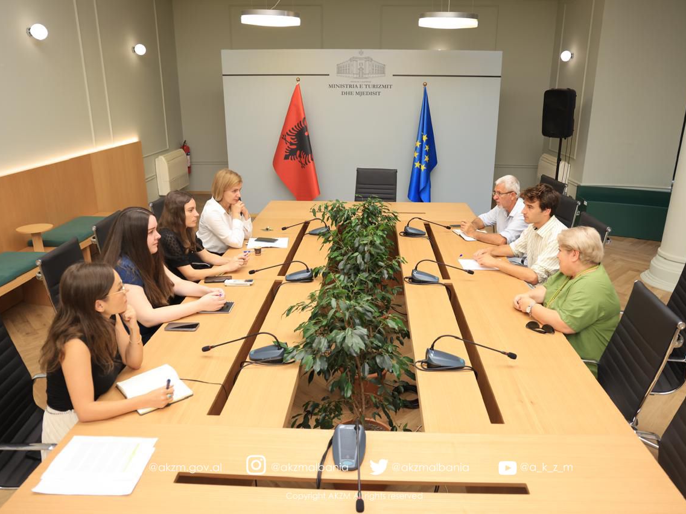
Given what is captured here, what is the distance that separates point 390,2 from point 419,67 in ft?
5.85

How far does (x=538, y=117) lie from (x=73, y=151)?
642 centimetres

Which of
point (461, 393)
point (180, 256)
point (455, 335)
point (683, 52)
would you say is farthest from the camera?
point (683, 52)

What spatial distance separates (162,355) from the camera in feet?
7.69

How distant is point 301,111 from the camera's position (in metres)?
6.86

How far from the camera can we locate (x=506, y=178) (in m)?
4.17

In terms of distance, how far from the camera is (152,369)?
222cm

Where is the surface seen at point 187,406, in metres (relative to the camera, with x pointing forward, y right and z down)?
(1.98, -0.57, 0.55)

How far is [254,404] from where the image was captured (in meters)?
2.00

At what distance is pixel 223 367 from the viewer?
2.24 meters

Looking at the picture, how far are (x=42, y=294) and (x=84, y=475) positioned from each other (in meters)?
3.57

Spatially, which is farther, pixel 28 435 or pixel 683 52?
pixel 683 52

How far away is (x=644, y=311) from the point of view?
2.30 meters

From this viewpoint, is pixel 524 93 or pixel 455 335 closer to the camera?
pixel 455 335

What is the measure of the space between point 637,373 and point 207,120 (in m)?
7.79

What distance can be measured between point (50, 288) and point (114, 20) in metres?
4.98

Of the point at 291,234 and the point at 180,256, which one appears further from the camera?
the point at 291,234

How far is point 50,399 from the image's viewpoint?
2068 millimetres

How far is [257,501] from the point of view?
60.2 inches

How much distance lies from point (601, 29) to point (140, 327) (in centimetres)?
612

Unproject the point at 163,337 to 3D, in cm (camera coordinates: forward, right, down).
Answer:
(252, -83, 37)

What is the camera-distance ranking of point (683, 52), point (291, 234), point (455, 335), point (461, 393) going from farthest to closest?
point (683, 52), point (291, 234), point (455, 335), point (461, 393)

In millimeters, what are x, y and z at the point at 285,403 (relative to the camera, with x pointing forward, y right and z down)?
(2009, -212, 544)
